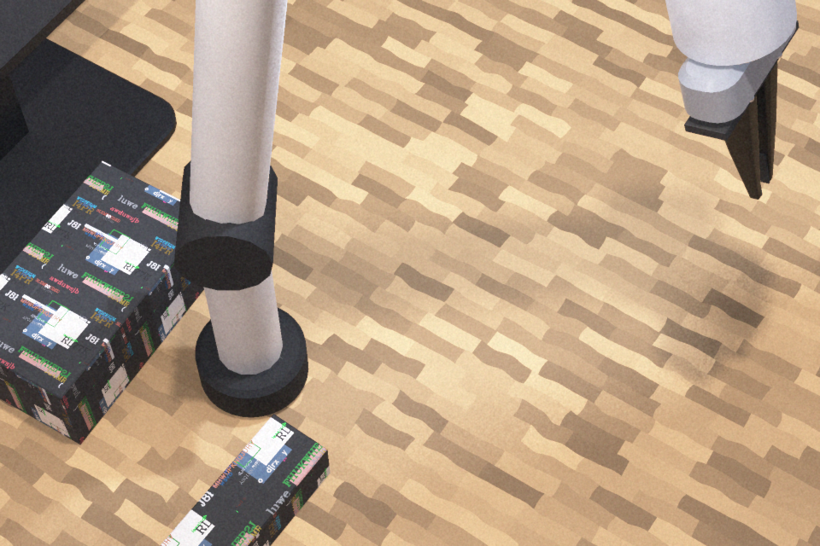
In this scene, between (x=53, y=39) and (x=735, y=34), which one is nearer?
(x=735, y=34)

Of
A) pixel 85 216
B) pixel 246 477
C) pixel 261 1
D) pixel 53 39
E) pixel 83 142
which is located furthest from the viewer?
pixel 53 39

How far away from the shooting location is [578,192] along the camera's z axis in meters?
1.09

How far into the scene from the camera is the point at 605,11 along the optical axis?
1.20 meters

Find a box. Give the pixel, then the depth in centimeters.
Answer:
[90, 301], 96.2 centimeters

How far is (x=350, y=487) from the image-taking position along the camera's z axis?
96.0 centimetres

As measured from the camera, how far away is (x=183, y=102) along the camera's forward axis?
44.97 inches

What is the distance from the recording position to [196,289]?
1032 millimetres

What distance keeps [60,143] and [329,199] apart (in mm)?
211

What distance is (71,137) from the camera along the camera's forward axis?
1110 millimetres

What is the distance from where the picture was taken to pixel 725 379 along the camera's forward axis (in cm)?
100.4

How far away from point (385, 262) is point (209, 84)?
1.151ft

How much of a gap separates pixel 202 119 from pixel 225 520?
0.917 feet

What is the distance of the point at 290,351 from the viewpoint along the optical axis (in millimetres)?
977

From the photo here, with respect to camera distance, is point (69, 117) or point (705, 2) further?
point (69, 117)

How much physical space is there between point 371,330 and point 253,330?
126 mm

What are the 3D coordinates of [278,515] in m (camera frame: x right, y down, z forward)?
(-0.083, 0.154, 0.920)

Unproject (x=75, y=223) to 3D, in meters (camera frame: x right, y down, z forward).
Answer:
(-0.230, -0.034, 0.997)
